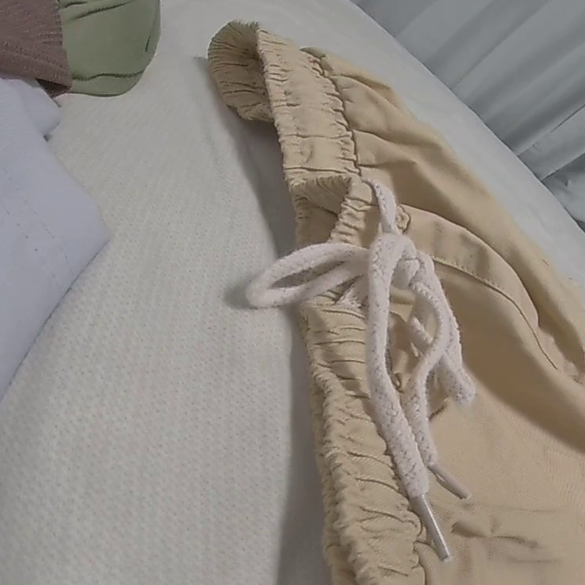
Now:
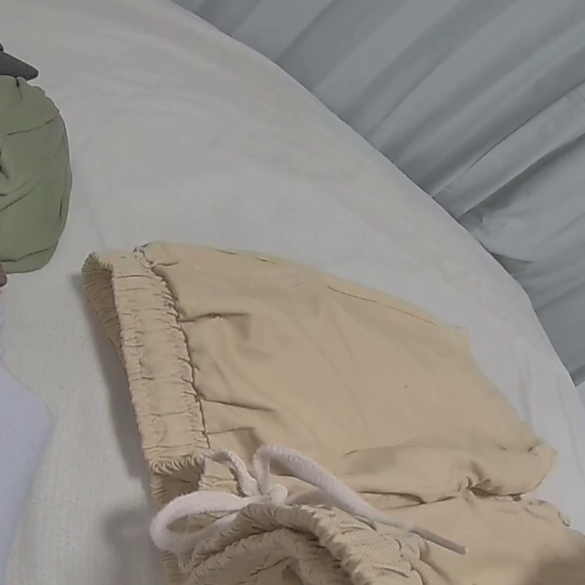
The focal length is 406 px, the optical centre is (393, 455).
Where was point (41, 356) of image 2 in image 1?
[103, 172]
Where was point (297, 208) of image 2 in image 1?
hidden
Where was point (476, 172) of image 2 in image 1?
[564, 131]
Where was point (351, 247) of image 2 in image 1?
hidden
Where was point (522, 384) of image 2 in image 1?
out of view
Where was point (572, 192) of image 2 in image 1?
out of view
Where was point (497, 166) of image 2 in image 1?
out of view
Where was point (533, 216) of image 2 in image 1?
out of view
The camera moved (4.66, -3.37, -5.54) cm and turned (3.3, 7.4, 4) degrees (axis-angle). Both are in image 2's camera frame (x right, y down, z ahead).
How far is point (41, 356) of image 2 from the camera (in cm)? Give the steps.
Match in image 1: (103, 172)
Lens distortion: too large to triangulate
Depth ≈ 14.2 cm
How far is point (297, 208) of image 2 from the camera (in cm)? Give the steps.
Match in image 1: hidden, so can't triangulate
Depth ≈ 38.2 cm
